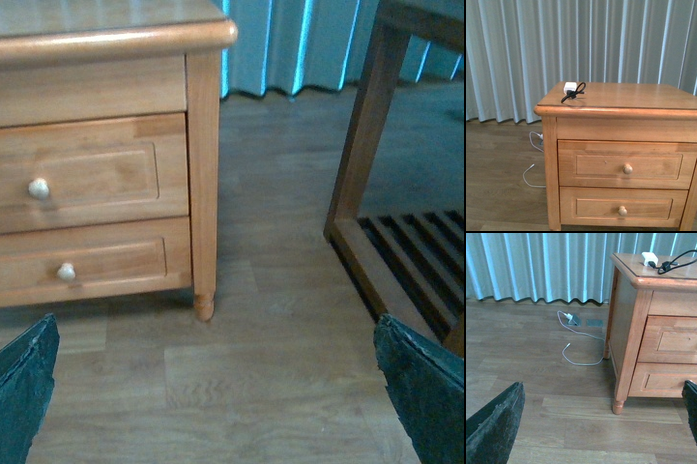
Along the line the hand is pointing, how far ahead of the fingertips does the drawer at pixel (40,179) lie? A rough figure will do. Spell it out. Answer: thirty-six centimetres
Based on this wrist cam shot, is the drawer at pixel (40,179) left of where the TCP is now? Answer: yes
